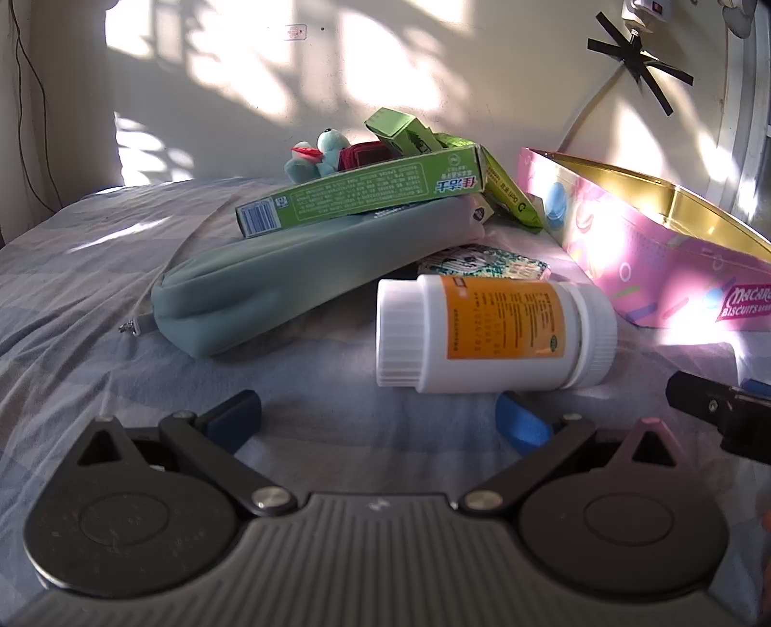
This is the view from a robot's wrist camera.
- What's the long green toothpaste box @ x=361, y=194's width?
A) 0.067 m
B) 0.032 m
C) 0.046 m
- B)
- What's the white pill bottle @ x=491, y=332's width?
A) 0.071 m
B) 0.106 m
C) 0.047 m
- C)
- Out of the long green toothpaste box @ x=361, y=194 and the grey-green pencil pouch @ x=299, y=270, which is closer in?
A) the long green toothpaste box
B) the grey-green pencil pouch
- B)
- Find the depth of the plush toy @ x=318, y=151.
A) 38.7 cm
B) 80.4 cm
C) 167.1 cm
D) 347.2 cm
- A)
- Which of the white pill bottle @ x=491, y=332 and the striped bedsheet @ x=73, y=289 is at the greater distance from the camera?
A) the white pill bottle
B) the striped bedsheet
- B)
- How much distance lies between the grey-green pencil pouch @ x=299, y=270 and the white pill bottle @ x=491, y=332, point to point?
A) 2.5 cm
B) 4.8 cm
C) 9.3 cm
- C)
